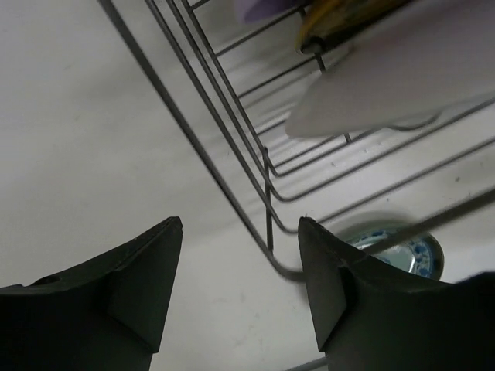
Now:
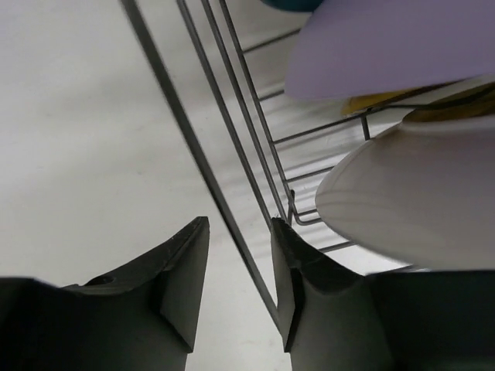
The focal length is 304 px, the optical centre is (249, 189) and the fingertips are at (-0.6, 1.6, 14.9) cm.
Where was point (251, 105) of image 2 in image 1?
[211, 64]
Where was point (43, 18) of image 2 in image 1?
out of view
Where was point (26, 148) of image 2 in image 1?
out of view
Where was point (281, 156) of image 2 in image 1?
[247, 112]
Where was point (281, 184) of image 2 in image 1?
[254, 140]
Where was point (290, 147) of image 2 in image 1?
[254, 103]
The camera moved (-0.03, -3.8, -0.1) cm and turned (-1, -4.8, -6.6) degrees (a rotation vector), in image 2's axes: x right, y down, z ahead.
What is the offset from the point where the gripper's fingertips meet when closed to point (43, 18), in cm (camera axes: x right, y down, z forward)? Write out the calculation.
Same point in image 1: out of view, so can't triangulate
Depth by eye ≈ 19.2 cm
Right of the camera ≈ -13.2 cm
Down from the camera ≈ -11.0 cm
Offset = (right, down, depth) − fingertips = (-13.2, -11.0, 19.2) − (-0.6, 1.6, 14.9) = (-12.6, -12.6, 4.3) cm
Between the fingers? no
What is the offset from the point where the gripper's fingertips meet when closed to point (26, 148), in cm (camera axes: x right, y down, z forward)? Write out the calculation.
Same point in image 1: out of view, so can't triangulate
Depth by eye ≈ 23.4 cm
Right of the camera ≈ -17.4 cm
Down from the camera ≈ -3.2 cm
Offset = (right, down, depth) − fingertips = (-17.4, -3.2, 23.4) − (-0.6, 1.6, 14.9) = (-16.8, -4.8, 8.5) cm
Between the fingers? no
